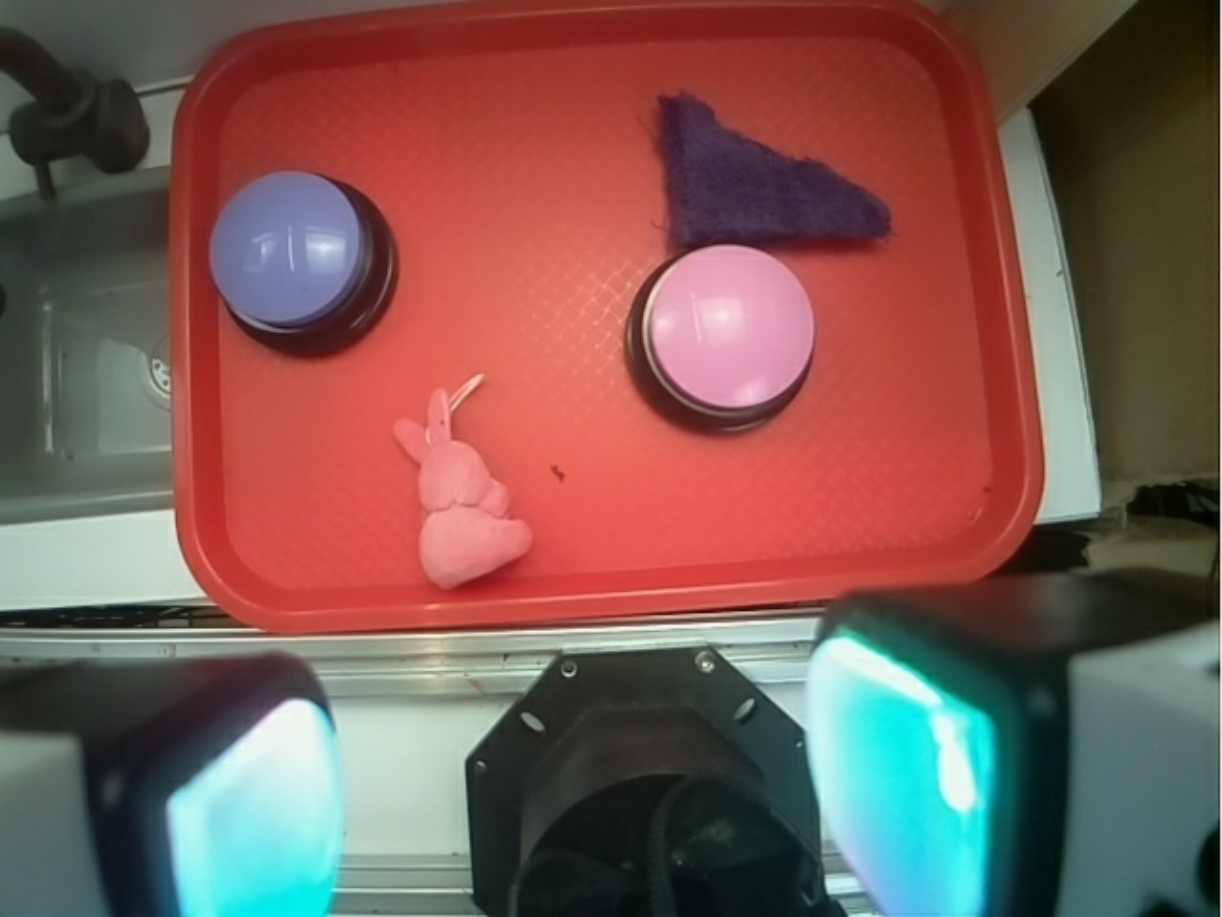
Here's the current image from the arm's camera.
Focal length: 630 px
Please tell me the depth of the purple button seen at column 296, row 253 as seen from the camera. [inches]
11.9 inches
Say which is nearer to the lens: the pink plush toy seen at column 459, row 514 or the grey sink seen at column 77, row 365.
the pink plush toy
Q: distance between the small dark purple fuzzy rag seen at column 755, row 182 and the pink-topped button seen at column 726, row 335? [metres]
0.093 metres
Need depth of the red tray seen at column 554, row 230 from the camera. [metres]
0.332 metres
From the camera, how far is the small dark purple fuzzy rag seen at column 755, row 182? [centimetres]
32.4 centimetres
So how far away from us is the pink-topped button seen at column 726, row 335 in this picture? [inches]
11.7 inches
